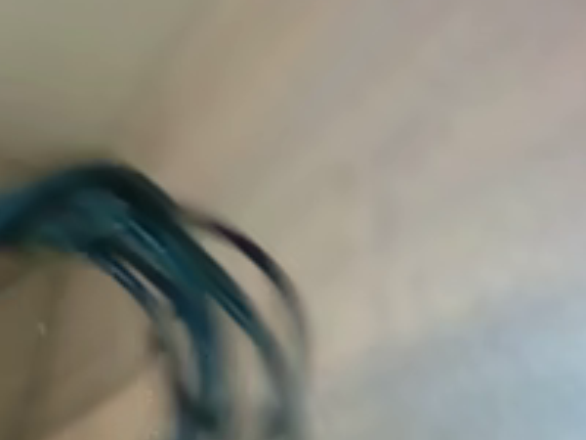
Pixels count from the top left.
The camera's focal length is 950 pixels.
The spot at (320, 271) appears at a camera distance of 453 millimeters.
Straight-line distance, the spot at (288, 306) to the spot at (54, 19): 466 millimeters.
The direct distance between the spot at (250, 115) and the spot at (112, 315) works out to 235 millimeters.
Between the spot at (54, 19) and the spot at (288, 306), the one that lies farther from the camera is the spot at (54, 19).
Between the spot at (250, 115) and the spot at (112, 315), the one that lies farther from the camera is the spot at (112, 315).
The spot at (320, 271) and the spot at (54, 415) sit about 466 millimeters from each other.
